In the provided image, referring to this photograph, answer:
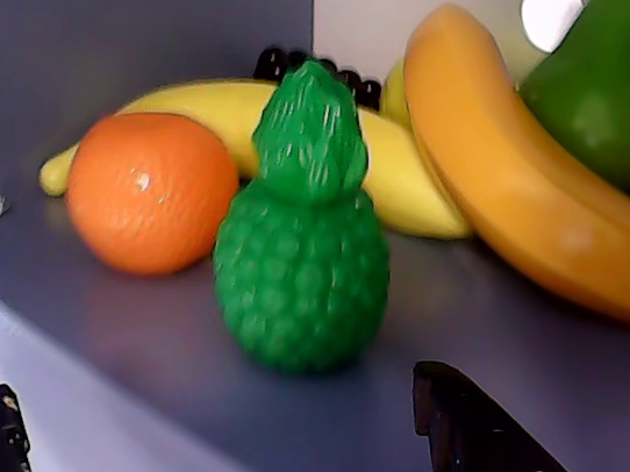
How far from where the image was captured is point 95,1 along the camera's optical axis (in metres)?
0.280

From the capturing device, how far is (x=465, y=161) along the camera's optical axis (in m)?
0.207

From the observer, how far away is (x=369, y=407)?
0.172 meters

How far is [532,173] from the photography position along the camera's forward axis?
0.638ft

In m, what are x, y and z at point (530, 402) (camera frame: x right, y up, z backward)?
(0.050, -0.039, -0.172)

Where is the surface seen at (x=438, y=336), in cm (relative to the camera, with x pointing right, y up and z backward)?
(3.2, -2.6, -19.8)

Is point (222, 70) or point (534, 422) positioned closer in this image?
point (534, 422)

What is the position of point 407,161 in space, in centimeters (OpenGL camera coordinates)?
(2.9, 2.3, -23.9)

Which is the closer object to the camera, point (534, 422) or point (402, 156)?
point (534, 422)

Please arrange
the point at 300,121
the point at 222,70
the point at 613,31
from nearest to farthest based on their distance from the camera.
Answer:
the point at 300,121
the point at 613,31
the point at 222,70

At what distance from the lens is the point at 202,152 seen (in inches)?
8.59

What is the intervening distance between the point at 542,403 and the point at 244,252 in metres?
0.076

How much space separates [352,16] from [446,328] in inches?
6.81

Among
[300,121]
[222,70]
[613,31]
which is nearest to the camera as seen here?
[300,121]

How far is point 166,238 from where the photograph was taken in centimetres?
21.3

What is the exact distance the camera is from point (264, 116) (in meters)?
0.160

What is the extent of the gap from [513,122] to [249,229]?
8.7cm

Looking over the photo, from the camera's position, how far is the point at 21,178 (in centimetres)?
29.6

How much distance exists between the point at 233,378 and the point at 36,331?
0.064 metres

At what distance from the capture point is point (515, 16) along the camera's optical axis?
29.0 cm

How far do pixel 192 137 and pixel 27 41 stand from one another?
9.7 centimetres

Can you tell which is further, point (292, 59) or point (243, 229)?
point (292, 59)

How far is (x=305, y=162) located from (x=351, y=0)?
0.193 metres
